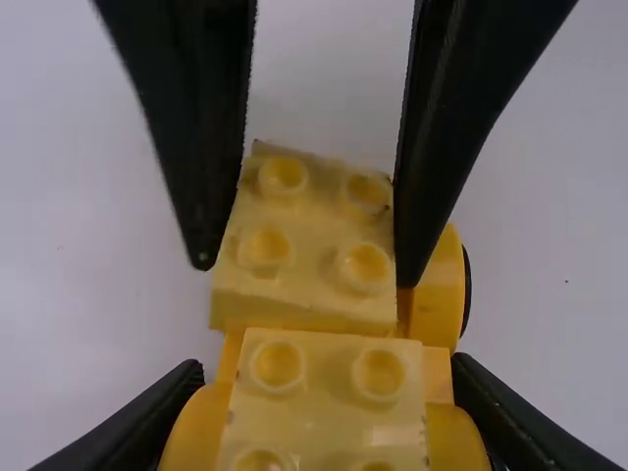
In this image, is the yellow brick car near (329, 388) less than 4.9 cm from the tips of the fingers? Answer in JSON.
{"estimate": true}

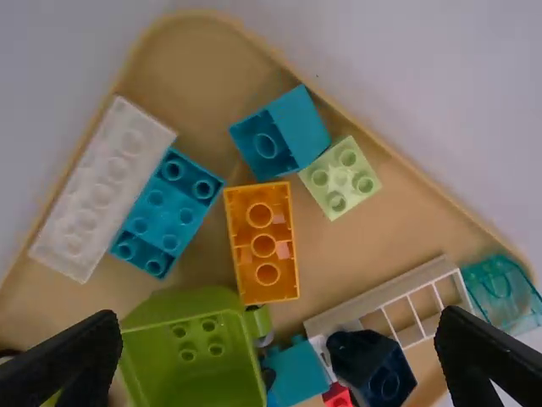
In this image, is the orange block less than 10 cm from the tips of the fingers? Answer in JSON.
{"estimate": true}

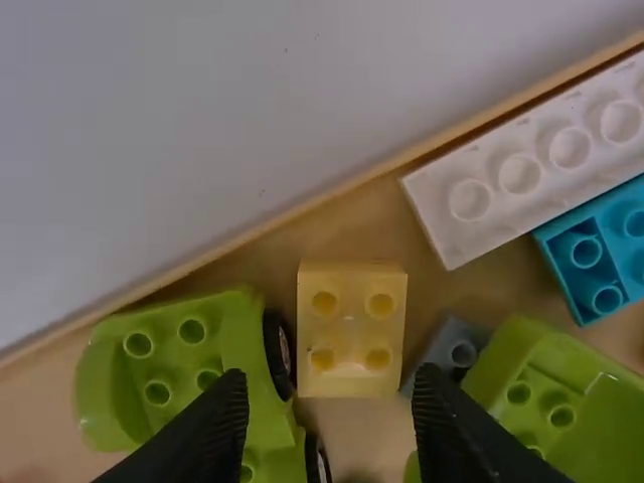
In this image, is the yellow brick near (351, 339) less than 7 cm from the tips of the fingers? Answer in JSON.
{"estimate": true}

